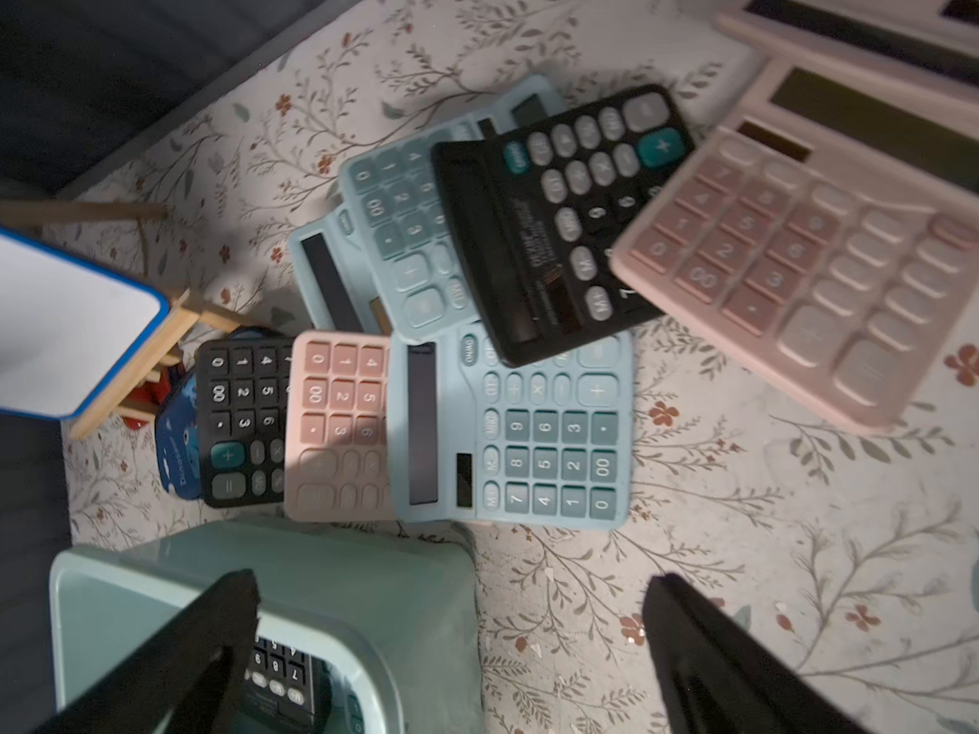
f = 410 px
The pink calculator at (336, 432) within 0.41 m of the fingers' ends?
A) Yes
B) No
A)
What tool-frame translation puts the tip on the black calculator at (544, 189)?
A) left: 0.047 m; down: 0.065 m; forward: 0.179 m
B) right: 0.047 m; down: 0.065 m; forward: 0.179 m
C) right: 0.047 m; up: 0.065 m; forward: 0.179 m
D) left: 0.047 m; up: 0.065 m; forward: 0.179 m
C)
How far is the pale teal storage box at (369, 600) displaced sideways from the gripper fingers?
A) left: 0.046 m
B) right: 0.046 m
A)
Project the fingertip-to-pale teal storage box at (369, 600) vector onto the approach axis: how long is it?
A) 0.047 m
B) 0.076 m
B)
